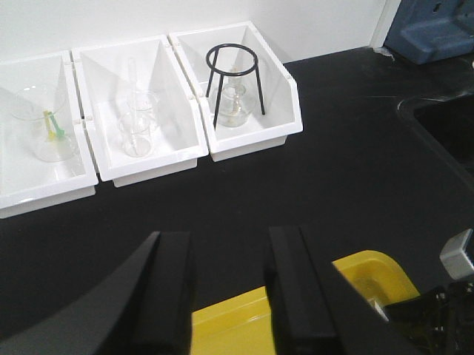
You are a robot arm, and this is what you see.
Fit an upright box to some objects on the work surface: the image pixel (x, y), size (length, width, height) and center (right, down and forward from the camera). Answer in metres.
white plastic bin: [102, 73], [0.233, 0.153, 0.113], [-0.156, -0.103, 0.578] m

